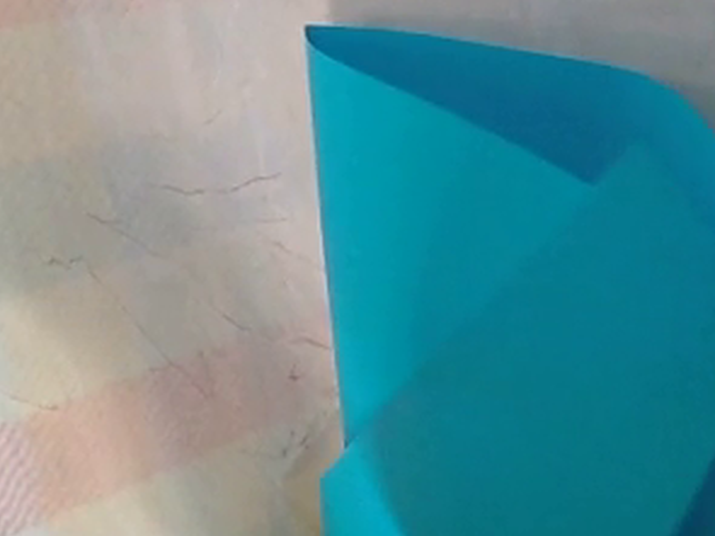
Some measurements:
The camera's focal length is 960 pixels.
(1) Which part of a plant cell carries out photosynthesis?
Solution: The chloroplast
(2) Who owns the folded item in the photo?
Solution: The photo can't tell who owns it.
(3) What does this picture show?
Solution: A folded teal-blue sheet, apparently paper, lies on a pale, patterned surface with thin crack-like lines.
(4) Which of these two is further from the camera: pixel (277, 299), the paper at (587, 391)?
Solution: pixel (277, 299)
(5) Estimate the true distance between pixel (277, 299) and the paper at (587, 391).
Solution: about 3.3 inches
(6) Does pixel (582, 168) or pixel (6, 372) sit farther from the camera?
Solution: pixel (6, 372)
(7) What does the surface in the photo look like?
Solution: It is a pale surface with faded pinkish and yellowish bands and thin dark lines like cracks or creases.
